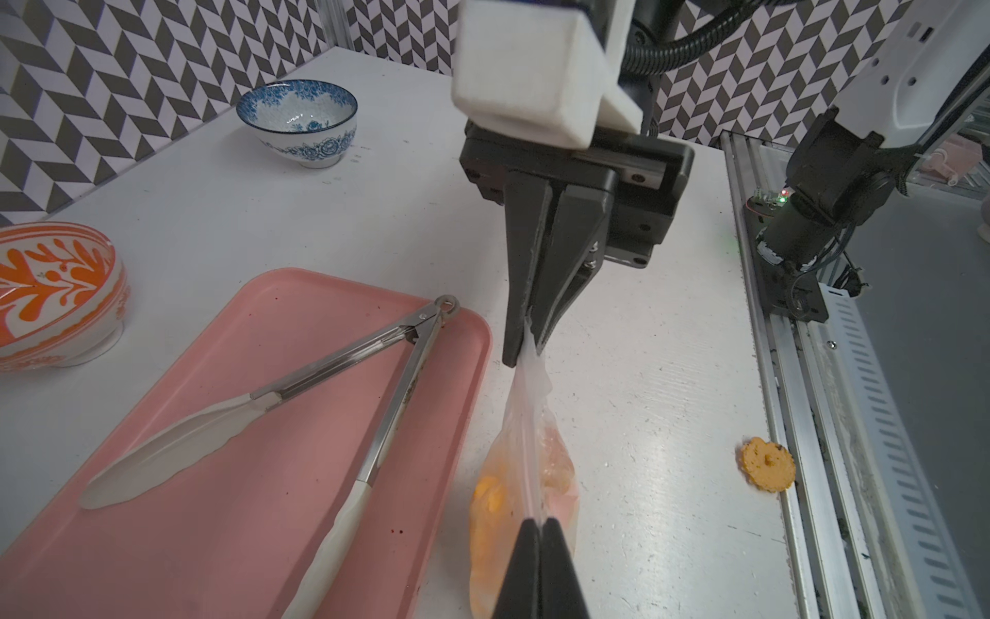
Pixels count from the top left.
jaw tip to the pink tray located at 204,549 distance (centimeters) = 23.6
